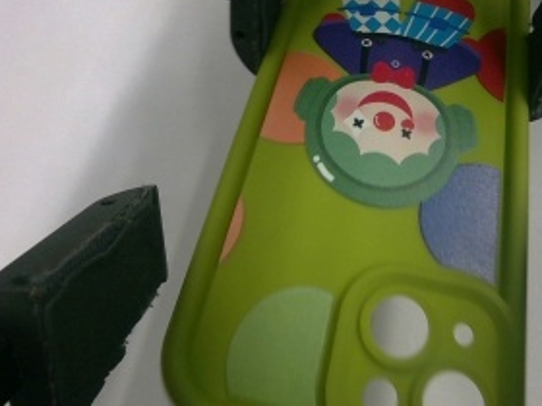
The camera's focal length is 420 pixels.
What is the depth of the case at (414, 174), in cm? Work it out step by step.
True span: about 6.7 cm
Endpoints: (223, 173), (526, 175)
Span in pixels = sqrt((526 - 223)^2 + (175 - 173)^2) = 303 px
Depth = focal length * true span / span in pixels = 420 * 6.7 / 303 = 9.3 cm
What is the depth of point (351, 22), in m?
0.109
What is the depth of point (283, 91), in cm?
10.0
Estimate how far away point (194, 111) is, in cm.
19.7
